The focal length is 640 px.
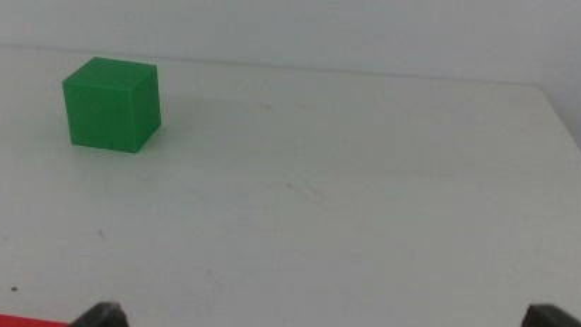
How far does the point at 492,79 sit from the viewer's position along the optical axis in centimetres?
65.3

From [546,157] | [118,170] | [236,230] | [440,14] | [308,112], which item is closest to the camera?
[236,230]

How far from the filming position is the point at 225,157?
1.616 feet

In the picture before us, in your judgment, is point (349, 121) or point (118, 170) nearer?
point (118, 170)

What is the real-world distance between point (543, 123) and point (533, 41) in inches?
3.85

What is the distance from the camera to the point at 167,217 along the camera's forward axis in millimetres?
420

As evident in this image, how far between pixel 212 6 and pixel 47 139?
0.219 m

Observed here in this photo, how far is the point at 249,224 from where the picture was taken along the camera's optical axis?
417 mm

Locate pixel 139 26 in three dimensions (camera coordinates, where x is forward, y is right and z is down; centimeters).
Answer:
(64.2, -15.1, -13.6)

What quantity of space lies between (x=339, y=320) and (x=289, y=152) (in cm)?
18.7

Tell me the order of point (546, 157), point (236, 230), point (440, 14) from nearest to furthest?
point (236, 230) → point (546, 157) → point (440, 14)

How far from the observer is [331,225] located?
421 millimetres

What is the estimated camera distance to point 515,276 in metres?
0.387

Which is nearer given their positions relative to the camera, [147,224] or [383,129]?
[147,224]

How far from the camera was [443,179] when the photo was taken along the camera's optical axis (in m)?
0.481

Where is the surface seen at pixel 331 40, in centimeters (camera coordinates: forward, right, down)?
(64.0, 4.1, -12.3)

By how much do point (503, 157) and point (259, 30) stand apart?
269 millimetres

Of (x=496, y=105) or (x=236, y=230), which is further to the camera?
(x=496, y=105)

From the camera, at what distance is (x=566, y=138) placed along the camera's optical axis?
1.833 feet

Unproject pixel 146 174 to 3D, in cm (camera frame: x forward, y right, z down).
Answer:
(46.3, -10.4, 0.8)

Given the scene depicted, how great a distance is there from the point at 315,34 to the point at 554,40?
0.233 meters

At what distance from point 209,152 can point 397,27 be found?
24.7cm

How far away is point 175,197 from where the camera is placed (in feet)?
1.444
